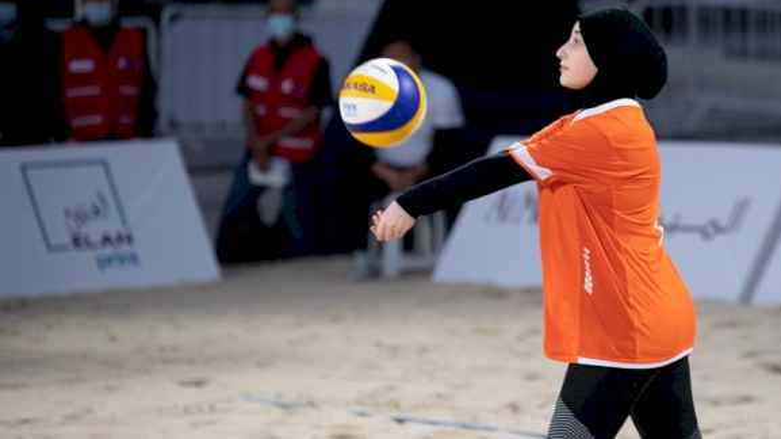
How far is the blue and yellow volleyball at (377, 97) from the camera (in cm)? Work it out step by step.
Edges: (382, 57), (382, 148)
True span ≈ 29.5 cm
Span in pixels = 148 − 57 = 91 px
Focal length ≈ 2590 px
Depth = focal length × true span ÷ span in pixels = 2590 × 29.5 ÷ 91 = 839.6 cm
